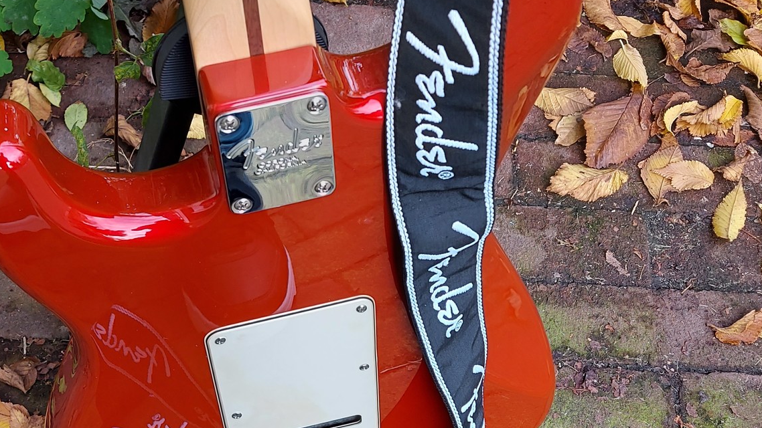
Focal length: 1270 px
### Please tell me the depth of the white back plate as seen from the camera.
Approximately 794 millimeters.

### Please tell me the depth of the electric guitar as seen from the camera.
691 millimeters or so.

